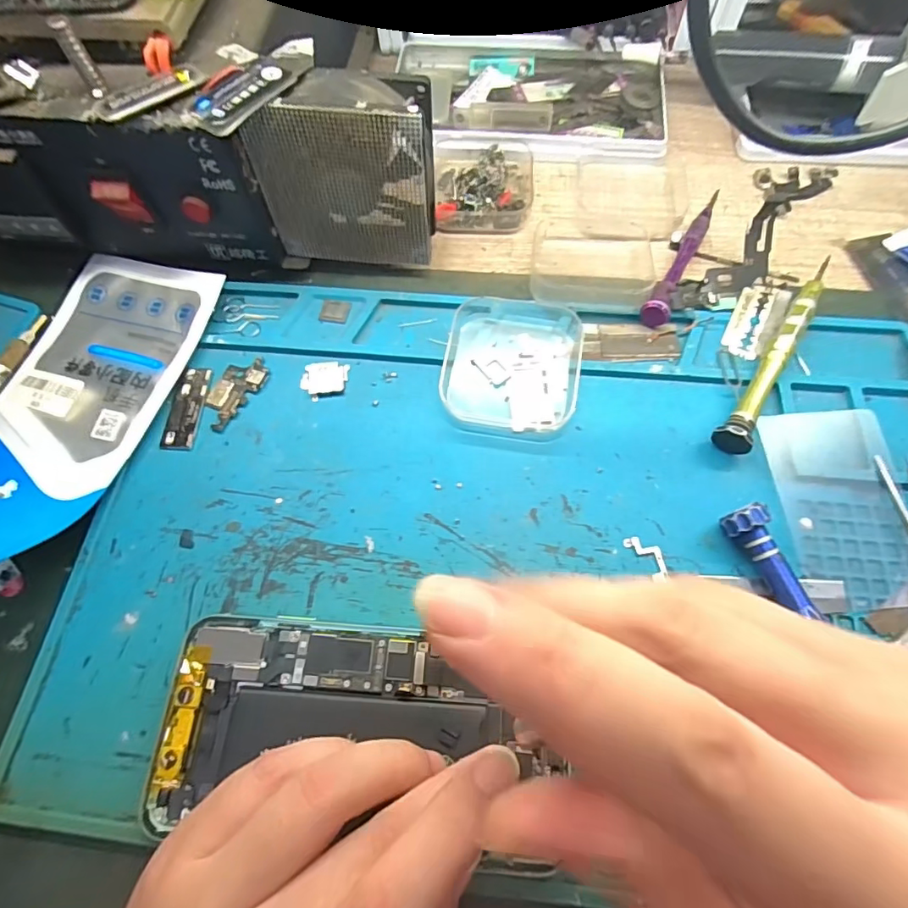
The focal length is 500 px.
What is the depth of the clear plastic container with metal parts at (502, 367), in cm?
24.5
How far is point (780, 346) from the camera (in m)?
0.236
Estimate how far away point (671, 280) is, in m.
0.266
